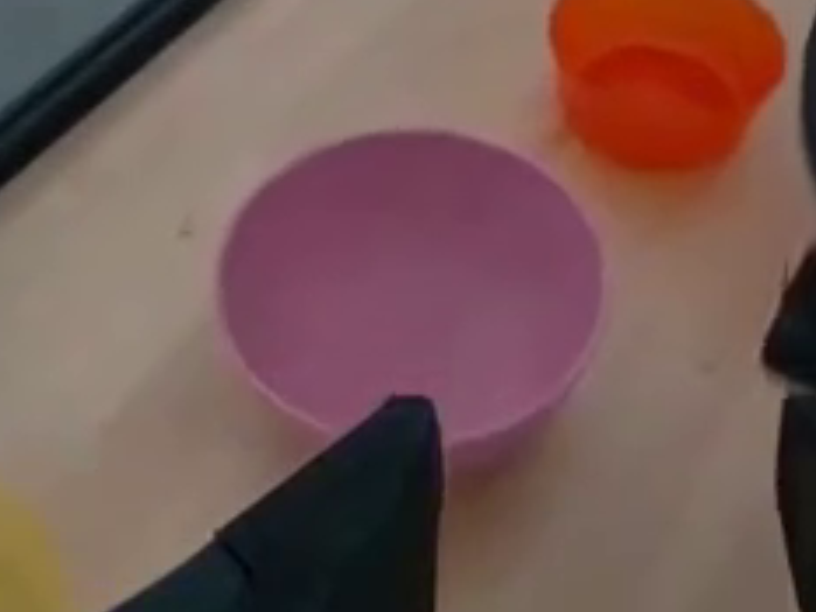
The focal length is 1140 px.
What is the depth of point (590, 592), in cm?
43.2
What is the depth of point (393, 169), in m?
0.481
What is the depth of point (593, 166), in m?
0.578
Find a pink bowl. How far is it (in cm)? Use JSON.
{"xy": [411, 260], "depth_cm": 49.0}
